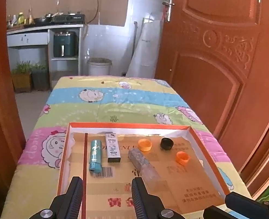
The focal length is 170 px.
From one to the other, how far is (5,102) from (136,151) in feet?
0.886

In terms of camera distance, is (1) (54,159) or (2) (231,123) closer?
(1) (54,159)

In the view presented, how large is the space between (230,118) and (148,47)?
3.764 ft

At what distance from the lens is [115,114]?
0.472 meters

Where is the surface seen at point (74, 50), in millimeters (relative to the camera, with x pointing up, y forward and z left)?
(676, 1694, 637)

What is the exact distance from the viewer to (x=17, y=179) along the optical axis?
9.02 inches

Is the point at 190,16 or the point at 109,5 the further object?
the point at 109,5

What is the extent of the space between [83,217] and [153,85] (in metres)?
0.626

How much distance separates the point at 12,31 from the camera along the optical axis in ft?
4.102

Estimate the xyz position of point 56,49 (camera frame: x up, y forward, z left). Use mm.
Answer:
(688, 1627, 822)

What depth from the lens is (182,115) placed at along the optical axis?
53.2cm

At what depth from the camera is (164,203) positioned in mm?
240

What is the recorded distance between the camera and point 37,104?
1467 mm

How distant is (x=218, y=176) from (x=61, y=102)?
0.484 meters

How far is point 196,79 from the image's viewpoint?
87.8 centimetres

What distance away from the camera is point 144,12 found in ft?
6.606

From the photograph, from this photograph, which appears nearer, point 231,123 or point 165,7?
point 231,123

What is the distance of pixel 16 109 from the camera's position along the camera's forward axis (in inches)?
11.30

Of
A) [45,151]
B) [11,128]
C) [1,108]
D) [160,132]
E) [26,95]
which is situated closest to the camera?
[1,108]

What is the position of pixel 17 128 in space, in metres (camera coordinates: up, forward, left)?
(-0.031, 0.290, 0.244)

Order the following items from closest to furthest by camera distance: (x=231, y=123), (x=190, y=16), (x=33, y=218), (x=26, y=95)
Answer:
(x=33, y=218)
(x=231, y=123)
(x=190, y=16)
(x=26, y=95)

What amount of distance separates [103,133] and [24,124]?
46.03 inches

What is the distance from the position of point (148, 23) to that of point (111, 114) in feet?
4.667
